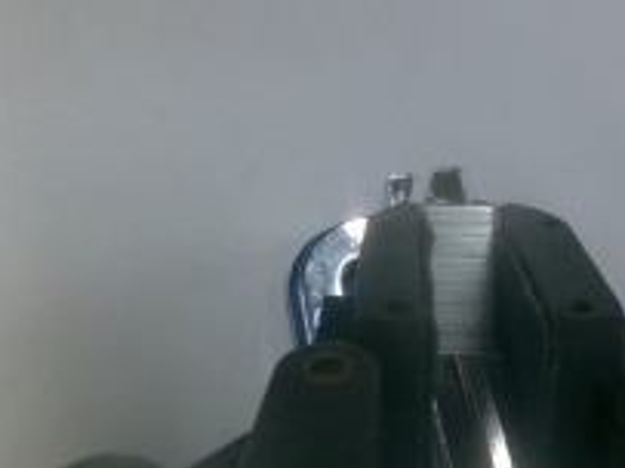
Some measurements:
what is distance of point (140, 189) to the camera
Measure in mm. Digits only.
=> 172
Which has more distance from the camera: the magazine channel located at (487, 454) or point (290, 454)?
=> magazine channel located at (487, 454)
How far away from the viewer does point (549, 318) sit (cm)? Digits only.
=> 7.1
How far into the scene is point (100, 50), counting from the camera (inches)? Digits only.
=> 7.5
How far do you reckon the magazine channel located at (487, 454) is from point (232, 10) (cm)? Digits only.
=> 14.7
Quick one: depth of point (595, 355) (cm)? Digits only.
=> 7.0
